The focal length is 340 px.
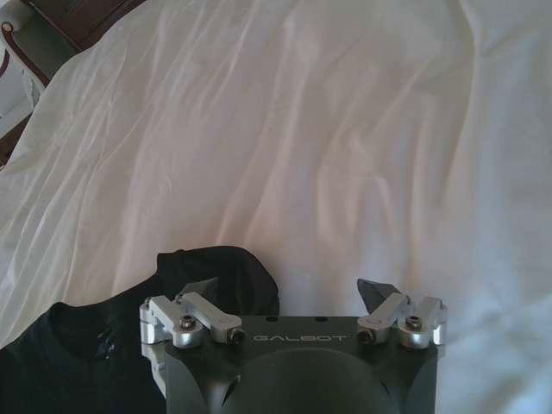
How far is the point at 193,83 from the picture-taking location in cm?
55.0

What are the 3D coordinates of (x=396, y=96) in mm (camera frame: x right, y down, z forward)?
(111, -102, 302)

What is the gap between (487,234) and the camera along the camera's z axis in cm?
20.0

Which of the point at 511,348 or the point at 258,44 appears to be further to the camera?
the point at 258,44

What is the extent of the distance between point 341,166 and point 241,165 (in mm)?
127

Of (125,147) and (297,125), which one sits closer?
(297,125)

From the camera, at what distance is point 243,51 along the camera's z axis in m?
0.51

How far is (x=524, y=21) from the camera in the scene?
0.881 ft

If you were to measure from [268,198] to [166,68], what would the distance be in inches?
18.76

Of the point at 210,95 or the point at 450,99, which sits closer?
the point at 450,99

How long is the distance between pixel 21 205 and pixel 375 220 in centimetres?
74.1

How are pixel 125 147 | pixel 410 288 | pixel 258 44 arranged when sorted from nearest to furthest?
pixel 410 288
pixel 258 44
pixel 125 147

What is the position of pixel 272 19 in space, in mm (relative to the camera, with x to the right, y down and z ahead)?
(1, -291, 512)

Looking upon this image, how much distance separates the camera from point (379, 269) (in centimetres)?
23.6

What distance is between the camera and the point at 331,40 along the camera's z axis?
40.3 cm

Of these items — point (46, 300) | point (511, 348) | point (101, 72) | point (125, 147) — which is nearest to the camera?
point (511, 348)

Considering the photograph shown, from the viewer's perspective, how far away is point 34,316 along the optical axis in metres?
0.42

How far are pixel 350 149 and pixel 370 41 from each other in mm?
146

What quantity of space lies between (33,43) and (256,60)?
2.74 meters

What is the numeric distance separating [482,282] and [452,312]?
2.4 cm

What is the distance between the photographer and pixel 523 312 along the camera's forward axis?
0.18 meters

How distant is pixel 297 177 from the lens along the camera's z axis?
0.33 metres

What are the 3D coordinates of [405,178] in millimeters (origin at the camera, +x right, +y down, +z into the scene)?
(99, -23, 250)
